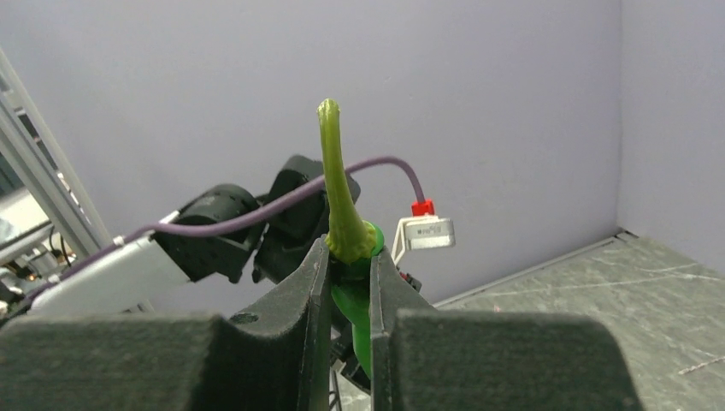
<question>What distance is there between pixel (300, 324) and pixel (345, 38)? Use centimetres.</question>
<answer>Looks like 60.8 cm.</answer>
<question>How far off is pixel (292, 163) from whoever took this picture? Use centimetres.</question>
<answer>It's 30.2 cm away.</answer>
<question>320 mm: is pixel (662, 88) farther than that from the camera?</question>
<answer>yes</answer>
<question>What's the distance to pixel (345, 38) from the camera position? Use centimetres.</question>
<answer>It's about 60.3 cm away.</answer>
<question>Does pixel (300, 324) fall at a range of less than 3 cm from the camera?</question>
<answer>no</answer>
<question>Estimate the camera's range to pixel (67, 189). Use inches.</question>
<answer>Estimated at 23.4 in.</answer>
